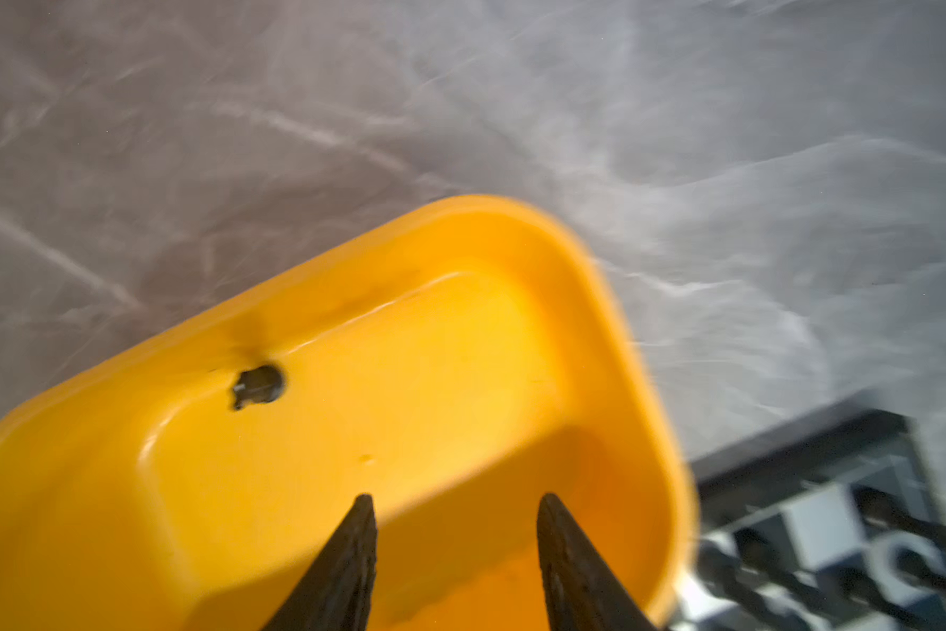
Would telling the robot to swing its gripper rightward in the camera frame send it toward it or away from it, with respect to the black chessman at (875, 502)? Answer: toward it
Which side of the black chessman at (875, 502) is its near side to the gripper, left or right, as the camera sees it? Answer: left
